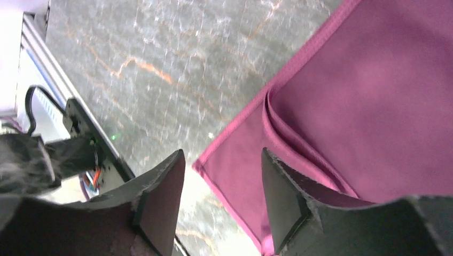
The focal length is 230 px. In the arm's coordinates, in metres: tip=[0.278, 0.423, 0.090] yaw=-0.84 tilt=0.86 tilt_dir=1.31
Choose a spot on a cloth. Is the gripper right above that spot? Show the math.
Cloth: at (350, 114)
Where the gripper would land: (267, 134)
Offset right in the image ~ 0.065 m
Offset up in the image ~ 0.022 m
Image right, in the arm's axes = (cos(yaw), sin(yaw)) = (cos(-0.84), sin(-0.84)) = (0.667, -0.745)
Image up, in the arm's axes = (-sin(yaw), cos(yaw)) = (0.745, 0.667)
Move = offset right * image right + offset up * image up = 0.065 * (0.667, -0.745) + 0.022 * (0.745, 0.667) = (0.060, -0.034) m
Target = tip + move = (0.278, 0.423) + (0.060, -0.034) = (0.338, 0.389) m
Distance to move = sqrt(0.060**2 + (-0.034)**2) = 0.069 m
Lined up (within 0.02 m)? 0.069 >= 0.02, so no
